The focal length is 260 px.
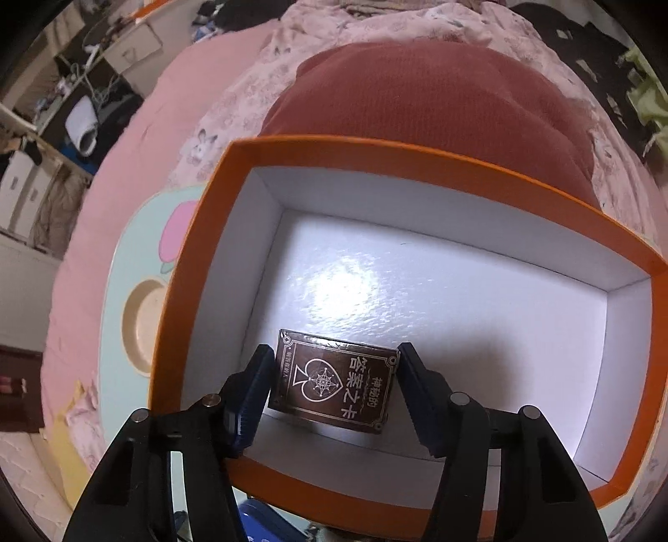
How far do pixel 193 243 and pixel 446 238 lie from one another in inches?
4.82

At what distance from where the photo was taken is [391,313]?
0.128 m

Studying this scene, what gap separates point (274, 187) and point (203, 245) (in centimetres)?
5.1

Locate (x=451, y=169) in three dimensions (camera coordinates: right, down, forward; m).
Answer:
(0.043, -0.042, 0.081)

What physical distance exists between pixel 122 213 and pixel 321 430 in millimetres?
567

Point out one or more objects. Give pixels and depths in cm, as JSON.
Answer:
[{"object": "brown card box", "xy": [334, 382], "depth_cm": 10.4}, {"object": "orange box", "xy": [196, 267], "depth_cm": 9.4}]

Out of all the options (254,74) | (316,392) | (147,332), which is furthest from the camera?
(254,74)

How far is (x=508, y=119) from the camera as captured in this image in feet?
0.368

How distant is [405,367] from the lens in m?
0.099

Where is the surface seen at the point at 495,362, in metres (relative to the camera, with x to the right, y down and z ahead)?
(0.086, 0.042, 0.112)

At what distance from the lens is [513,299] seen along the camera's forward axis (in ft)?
0.384

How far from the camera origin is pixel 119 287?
0.168 m

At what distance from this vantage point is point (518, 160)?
111 millimetres

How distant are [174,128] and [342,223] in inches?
22.37

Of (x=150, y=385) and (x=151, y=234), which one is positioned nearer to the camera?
(x=150, y=385)

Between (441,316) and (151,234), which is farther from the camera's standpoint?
(151,234)

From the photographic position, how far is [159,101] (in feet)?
1.628

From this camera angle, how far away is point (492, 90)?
11.7 cm
